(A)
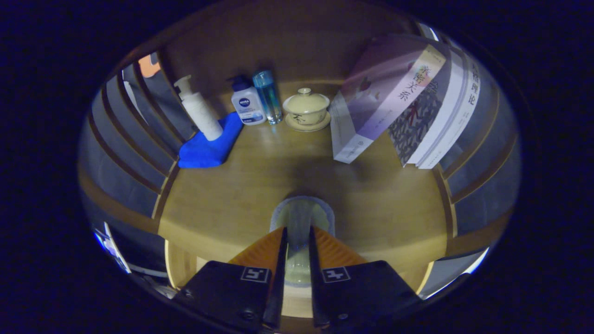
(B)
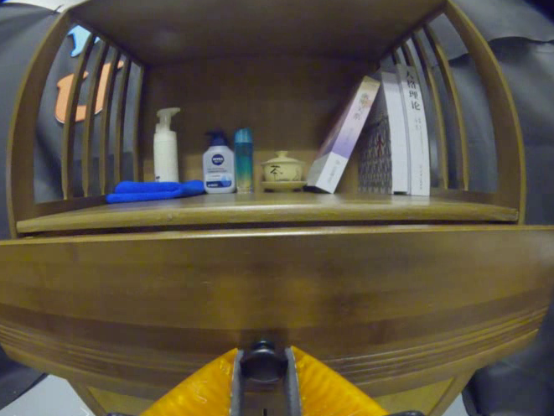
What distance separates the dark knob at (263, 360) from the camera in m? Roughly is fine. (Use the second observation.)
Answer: 0.12
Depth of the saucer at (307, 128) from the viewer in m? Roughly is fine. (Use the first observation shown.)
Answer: 0.26
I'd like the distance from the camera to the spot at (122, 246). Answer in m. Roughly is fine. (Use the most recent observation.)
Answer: 0.14
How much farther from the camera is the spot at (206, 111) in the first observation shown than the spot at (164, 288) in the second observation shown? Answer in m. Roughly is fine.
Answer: 0.10
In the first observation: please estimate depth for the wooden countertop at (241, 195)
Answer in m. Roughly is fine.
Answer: 0.21
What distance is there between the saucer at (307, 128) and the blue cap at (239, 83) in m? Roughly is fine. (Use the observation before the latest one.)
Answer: 0.17
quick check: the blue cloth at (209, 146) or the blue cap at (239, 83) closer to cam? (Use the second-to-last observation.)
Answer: blue cap
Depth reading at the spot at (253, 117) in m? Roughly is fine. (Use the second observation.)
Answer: 0.54
